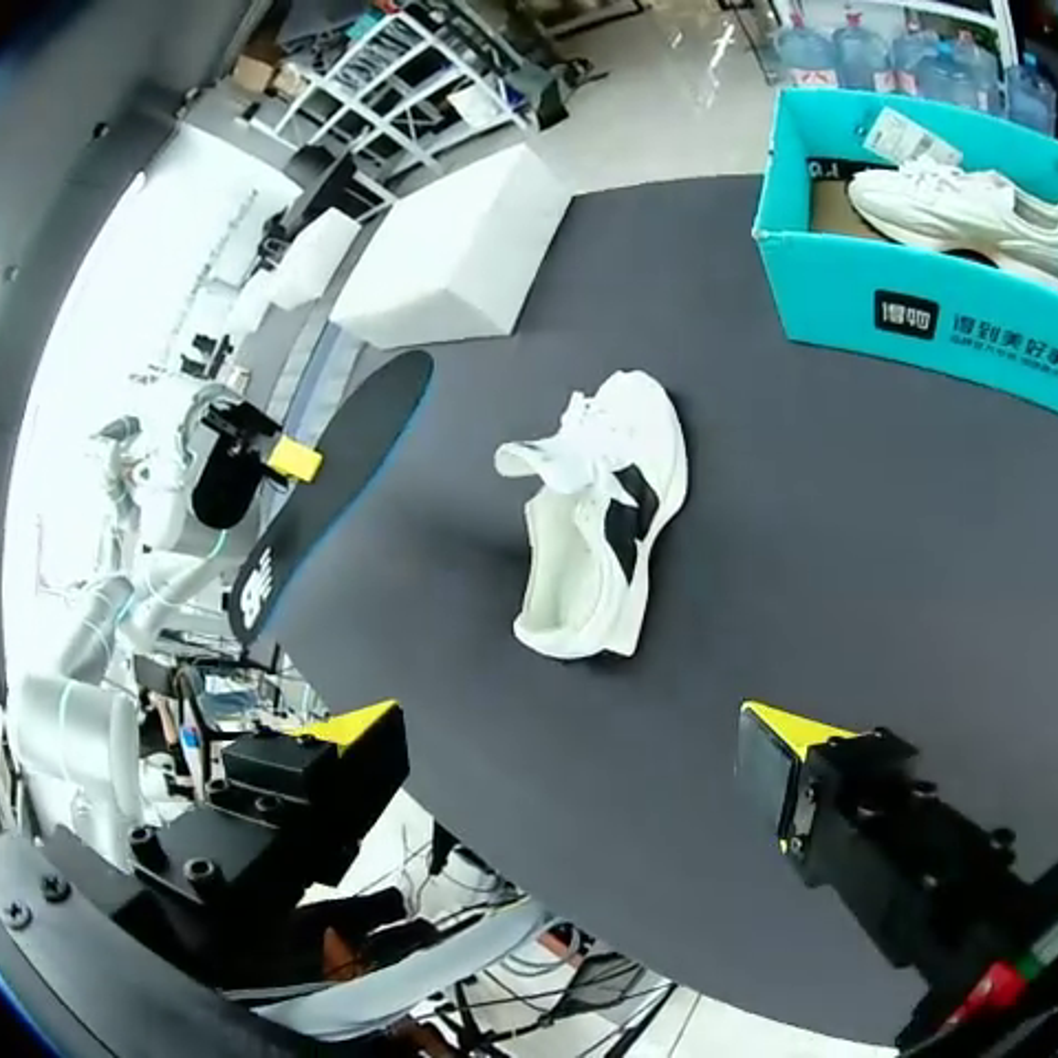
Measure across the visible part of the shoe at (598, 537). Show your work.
Actual size ≈ 23.7 cm
Edge pixels: (584, 398), (611, 650)
Size in the image = √((611 − 584)² + (650 − 398)²) = 253 px
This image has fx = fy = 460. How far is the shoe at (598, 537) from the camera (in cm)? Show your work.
Depth = focal length × actual size ÷ size in the image = 460 × 23.7 ÷ 253 = 43.1 cm
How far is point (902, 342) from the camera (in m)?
0.311
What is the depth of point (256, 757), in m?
0.063
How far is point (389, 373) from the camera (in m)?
0.310
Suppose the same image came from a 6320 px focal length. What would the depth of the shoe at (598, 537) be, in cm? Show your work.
Depth = focal length × actual size ÷ size in the image = 6320 × 23.7 ÷ 253 = 592.0 cm
